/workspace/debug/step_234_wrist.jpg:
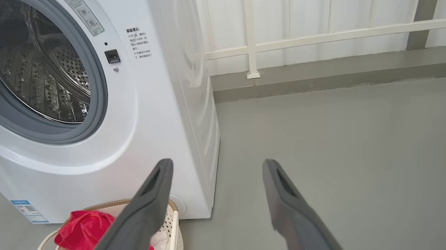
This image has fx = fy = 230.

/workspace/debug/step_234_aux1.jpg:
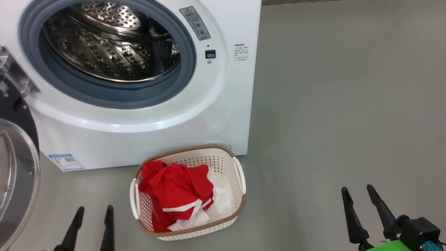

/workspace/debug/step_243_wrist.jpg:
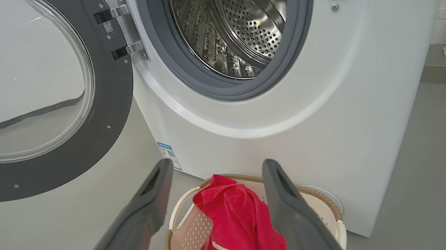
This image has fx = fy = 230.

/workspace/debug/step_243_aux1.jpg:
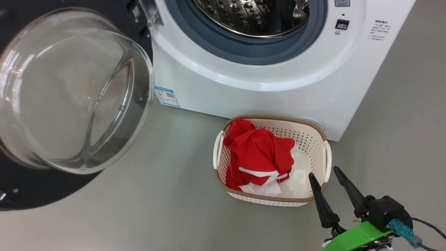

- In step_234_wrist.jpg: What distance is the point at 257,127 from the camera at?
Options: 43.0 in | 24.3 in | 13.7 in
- 43.0 in
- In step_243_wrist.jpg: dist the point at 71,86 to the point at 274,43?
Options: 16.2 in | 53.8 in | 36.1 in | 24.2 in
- 24.2 in
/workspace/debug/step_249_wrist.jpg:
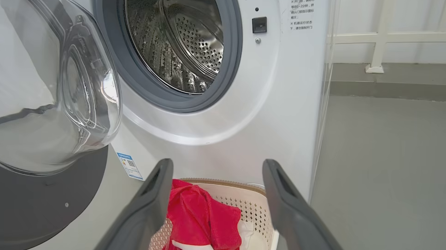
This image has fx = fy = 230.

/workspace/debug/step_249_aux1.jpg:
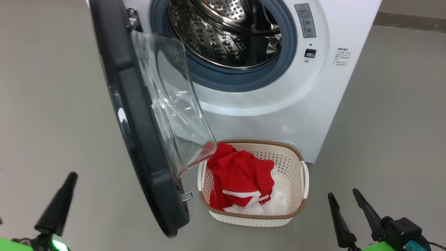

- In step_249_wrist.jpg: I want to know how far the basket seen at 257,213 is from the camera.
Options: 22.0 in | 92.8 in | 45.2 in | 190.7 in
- 22.0 in
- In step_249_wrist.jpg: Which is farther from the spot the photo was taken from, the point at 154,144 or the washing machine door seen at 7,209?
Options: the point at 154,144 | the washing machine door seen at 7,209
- the point at 154,144
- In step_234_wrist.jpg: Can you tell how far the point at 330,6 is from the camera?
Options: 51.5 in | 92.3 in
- 51.5 in
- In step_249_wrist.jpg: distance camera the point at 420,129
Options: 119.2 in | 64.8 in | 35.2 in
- 35.2 in
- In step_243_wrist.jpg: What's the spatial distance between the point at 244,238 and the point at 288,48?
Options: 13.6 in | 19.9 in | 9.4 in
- 13.6 in
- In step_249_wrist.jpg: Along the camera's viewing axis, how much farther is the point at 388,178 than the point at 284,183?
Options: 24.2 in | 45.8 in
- 24.2 in
